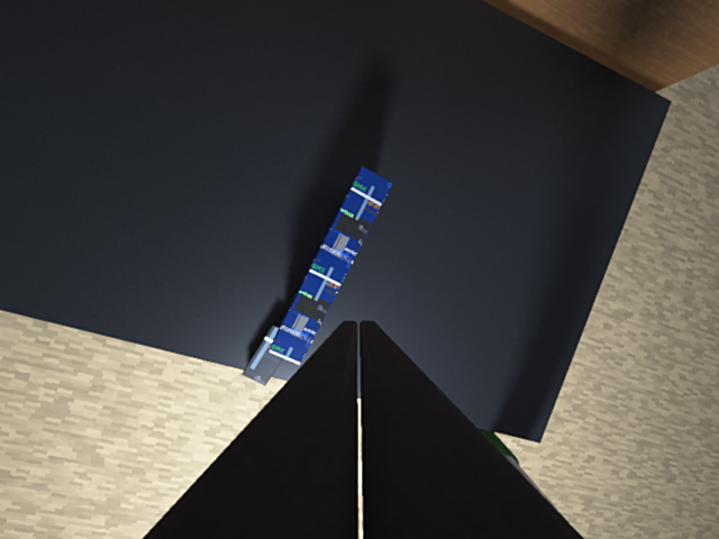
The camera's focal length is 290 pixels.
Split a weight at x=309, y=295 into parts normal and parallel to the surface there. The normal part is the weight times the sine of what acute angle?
90°

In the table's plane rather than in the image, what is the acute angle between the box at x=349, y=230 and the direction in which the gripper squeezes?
62°

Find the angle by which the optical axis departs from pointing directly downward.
10°

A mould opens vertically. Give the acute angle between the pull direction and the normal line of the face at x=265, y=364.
0°

